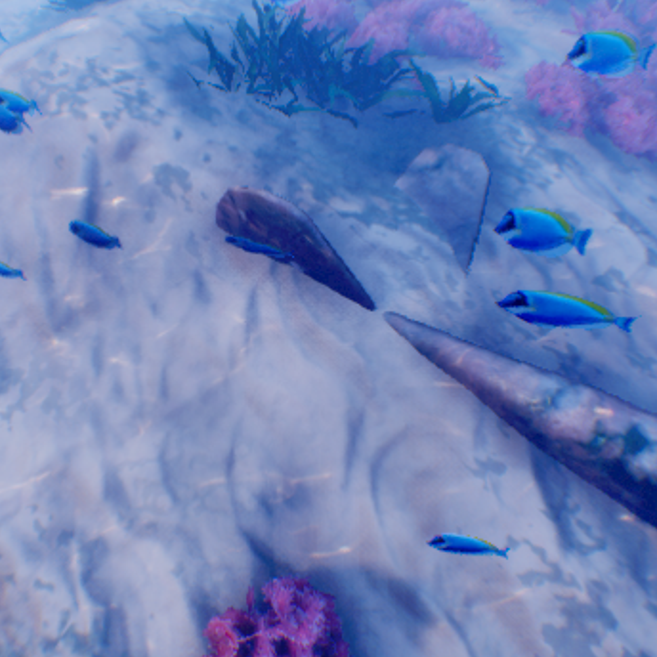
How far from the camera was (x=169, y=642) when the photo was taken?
15.7 ft

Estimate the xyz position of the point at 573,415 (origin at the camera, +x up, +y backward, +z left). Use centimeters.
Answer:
(-76, -563, -213)

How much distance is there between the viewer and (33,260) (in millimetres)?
6532

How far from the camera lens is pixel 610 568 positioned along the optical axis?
5.45 meters

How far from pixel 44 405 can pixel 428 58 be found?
8.13 meters

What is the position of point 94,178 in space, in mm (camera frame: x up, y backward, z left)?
(1704, -6691, 2674)

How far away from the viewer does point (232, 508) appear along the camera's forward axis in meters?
5.26

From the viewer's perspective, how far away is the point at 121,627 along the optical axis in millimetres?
4854

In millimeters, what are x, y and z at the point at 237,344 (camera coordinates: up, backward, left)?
(-157, -5917, 908)

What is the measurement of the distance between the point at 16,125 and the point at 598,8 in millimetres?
9937

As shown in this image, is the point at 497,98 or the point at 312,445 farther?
the point at 497,98

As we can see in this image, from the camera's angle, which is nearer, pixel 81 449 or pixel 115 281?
pixel 81 449

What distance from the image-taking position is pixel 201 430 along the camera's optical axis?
5.60m

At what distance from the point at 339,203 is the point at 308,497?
3.29 m

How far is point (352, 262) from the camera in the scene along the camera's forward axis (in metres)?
6.48

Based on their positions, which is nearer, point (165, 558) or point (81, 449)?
point (165, 558)

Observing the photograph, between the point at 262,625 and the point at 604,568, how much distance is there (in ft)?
9.67

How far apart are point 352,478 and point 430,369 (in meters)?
1.35

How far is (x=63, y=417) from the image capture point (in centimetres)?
583

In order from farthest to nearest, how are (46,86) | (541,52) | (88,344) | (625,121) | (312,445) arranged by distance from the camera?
(541,52), (625,121), (46,86), (88,344), (312,445)

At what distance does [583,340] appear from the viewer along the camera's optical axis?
672 centimetres

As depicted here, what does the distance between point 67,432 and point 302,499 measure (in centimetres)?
239

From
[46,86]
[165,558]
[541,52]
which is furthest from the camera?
[541,52]
